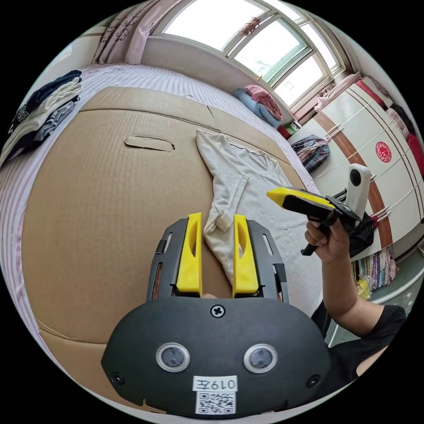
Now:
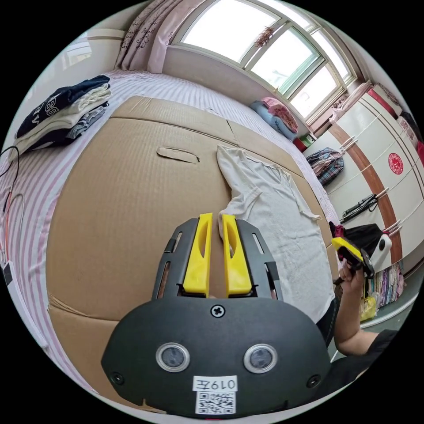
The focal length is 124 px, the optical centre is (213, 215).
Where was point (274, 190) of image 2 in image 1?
[262, 178]
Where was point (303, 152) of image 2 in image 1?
[287, 139]
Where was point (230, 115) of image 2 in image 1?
[211, 101]
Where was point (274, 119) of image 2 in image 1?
[258, 107]
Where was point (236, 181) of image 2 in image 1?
[219, 169]
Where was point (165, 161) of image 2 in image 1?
[133, 151]
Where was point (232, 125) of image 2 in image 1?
[214, 111]
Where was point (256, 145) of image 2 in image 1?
[240, 131]
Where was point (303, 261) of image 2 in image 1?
[297, 252]
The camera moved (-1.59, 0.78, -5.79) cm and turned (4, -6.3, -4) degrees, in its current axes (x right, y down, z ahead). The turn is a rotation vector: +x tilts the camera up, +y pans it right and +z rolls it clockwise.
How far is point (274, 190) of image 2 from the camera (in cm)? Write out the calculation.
Same point in image 1: (262, 178)
Lens distortion: too large to triangulate
Depth ≈ 56.9 cm
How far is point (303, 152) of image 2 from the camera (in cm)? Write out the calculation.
Same point in image 1: (287, 139)
Lens distortion: too large to triangulate
Depth ≈ 254.2 cm
